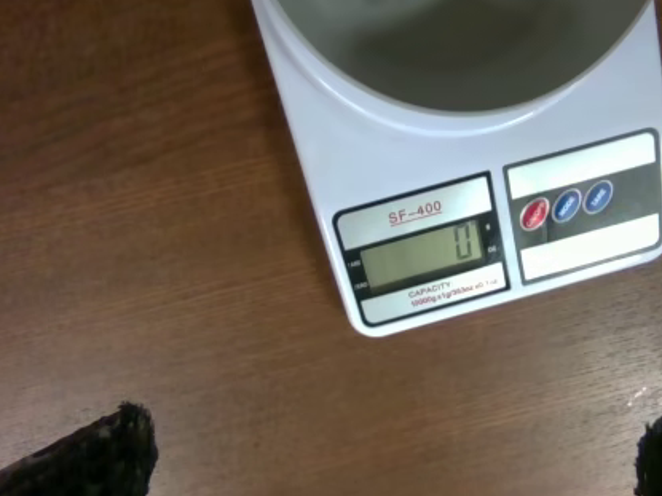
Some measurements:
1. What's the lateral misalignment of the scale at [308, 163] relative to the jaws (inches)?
1.5in to the left.
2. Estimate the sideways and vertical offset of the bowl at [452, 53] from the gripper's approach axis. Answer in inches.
0.7in to the right / 2.3in up.
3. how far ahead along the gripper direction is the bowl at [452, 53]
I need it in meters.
0.125m.
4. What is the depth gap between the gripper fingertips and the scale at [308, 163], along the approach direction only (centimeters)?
13.1cm.
